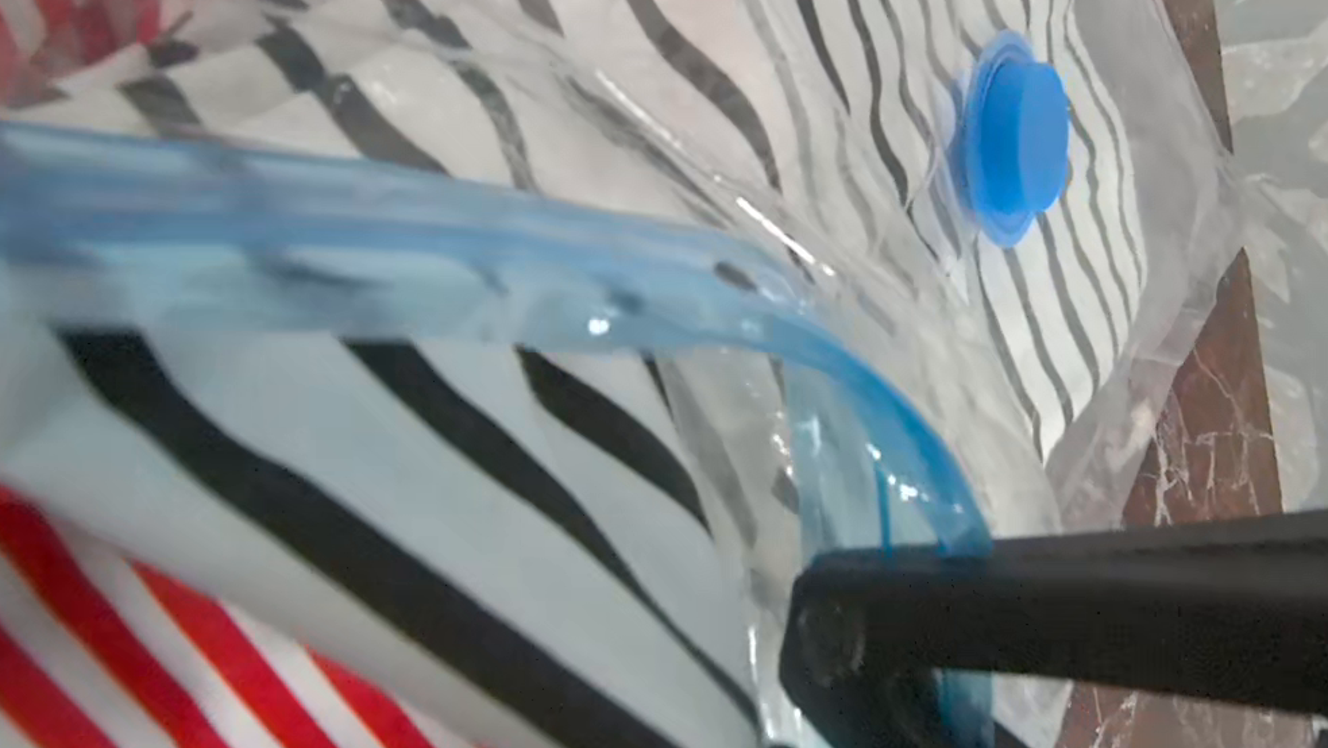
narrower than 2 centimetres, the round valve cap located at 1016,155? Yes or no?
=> no
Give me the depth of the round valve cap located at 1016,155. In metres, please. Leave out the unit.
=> 0.265
